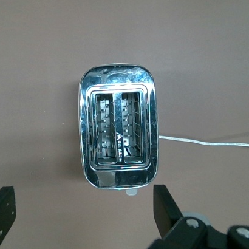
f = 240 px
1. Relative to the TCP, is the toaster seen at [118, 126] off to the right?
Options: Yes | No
Yes
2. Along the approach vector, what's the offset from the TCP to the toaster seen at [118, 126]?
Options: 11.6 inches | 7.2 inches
11.6 inches
